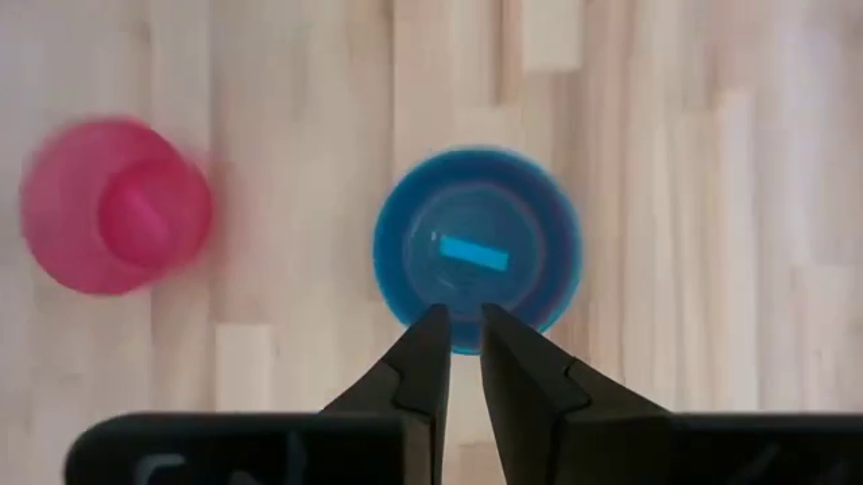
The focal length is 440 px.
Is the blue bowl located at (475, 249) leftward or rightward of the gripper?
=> Pretty sure it's right.
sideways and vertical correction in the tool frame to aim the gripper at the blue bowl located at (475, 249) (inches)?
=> It's 0.8 in right and 2.0 in down in the gripper's frame.
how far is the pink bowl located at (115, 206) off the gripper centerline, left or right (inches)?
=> Just about 9.7 in left.
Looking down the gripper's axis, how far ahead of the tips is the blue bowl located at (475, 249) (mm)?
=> About 179 mm along the axis.
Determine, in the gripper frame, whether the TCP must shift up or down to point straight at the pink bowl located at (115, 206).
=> You'd move down.
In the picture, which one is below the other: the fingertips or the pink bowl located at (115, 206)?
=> The fingertips appear below the pink bowl located at (115, 206) in the picture.
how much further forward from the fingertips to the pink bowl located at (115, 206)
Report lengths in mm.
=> 218 mm ahead.
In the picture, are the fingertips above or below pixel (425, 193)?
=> The fingertips appear below pixel (425, 193) in the picture.
